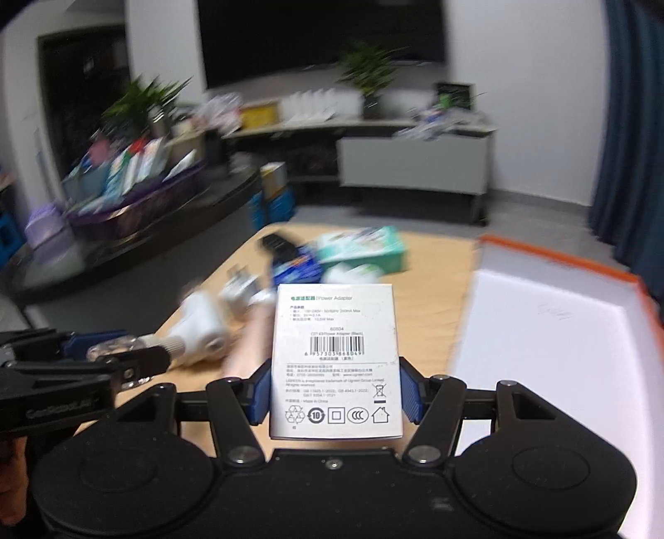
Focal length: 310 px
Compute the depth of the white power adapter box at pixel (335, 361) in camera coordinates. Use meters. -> 0.124 meters
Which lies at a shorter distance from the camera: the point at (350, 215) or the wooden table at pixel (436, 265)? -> the wooden table at pixel (436, 265)
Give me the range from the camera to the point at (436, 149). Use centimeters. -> 109.0 centimeters
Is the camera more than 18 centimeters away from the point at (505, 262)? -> yes
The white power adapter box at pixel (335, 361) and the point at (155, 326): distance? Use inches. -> 21.6 inches
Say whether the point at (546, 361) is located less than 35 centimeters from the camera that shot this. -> yes
